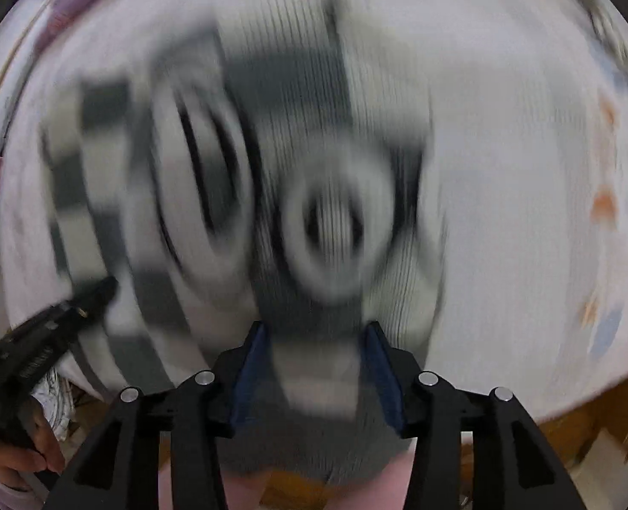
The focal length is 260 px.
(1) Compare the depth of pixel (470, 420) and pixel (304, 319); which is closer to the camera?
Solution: pixel (470, 420)
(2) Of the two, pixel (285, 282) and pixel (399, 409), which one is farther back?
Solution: pixel (285, 282)
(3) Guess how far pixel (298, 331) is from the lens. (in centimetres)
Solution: 12.8
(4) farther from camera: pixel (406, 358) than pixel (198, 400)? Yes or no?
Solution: Yes.
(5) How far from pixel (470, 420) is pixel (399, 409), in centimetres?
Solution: 2.3
